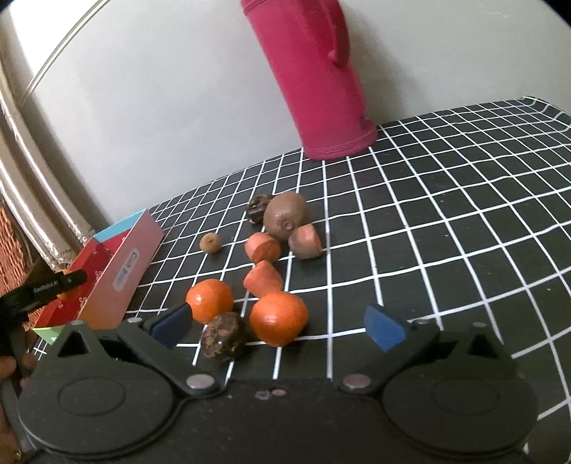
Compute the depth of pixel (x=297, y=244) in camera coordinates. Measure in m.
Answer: 0.236 m.
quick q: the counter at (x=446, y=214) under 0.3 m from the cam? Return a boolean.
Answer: True
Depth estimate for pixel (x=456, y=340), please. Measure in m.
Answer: 0.070 m.
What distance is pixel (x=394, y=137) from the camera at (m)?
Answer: 0.380 m.
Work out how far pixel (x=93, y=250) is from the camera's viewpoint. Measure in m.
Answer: 0.432 m.
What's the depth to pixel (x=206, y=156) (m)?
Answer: 0.550 m.
